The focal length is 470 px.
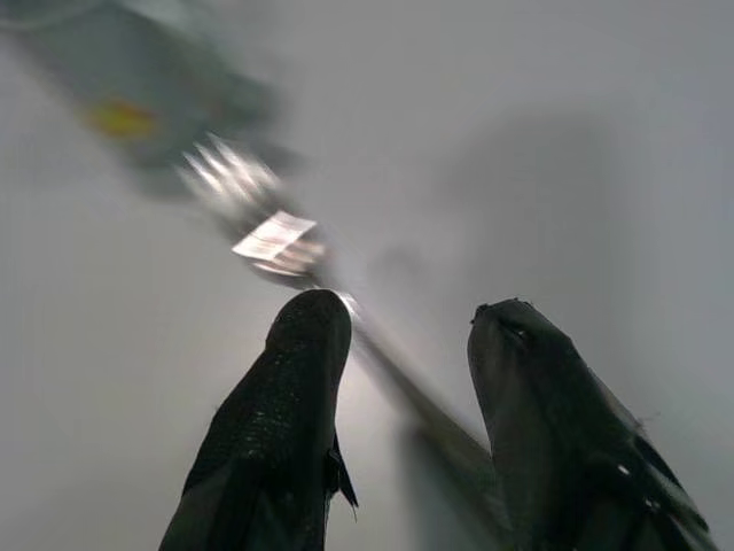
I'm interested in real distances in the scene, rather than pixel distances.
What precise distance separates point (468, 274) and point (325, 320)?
4.27 inches

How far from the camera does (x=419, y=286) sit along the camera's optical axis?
0.180 m

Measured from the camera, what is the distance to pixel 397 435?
0.150m

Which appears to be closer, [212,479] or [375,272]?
[212,479]

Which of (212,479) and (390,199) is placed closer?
(212,479)

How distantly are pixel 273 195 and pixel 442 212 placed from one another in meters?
0.071

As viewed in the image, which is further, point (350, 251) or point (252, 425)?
point (350, 251)

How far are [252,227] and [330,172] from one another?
4.0 cm

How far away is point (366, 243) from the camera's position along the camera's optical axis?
0.188 metres

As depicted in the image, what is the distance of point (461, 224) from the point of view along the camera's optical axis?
0.189 m

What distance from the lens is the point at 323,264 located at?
186 millimetres

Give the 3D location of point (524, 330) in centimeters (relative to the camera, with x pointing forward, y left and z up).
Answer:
(7.9, -2.6, -0.9)

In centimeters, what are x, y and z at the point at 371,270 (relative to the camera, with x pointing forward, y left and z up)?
(18.5, 0.0, 0.3)

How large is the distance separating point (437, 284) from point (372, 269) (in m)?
0.026

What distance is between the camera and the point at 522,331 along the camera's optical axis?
7.9 centimetres

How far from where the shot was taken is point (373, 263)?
0.186 metres

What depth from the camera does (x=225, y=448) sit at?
0.198 feet

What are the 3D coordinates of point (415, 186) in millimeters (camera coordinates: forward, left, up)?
(195, -19, 38)

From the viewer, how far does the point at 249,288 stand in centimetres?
18.3
